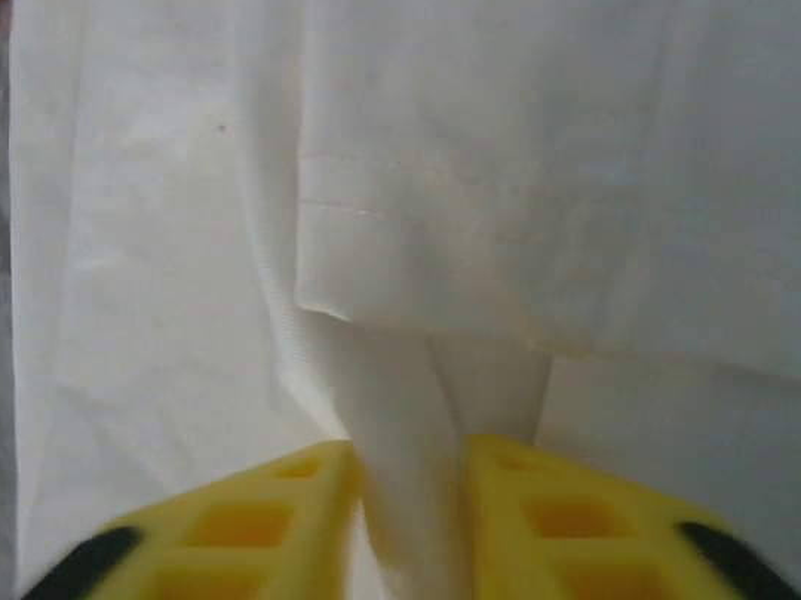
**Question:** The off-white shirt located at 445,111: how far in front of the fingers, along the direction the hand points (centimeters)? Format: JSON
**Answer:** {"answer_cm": 4.8}

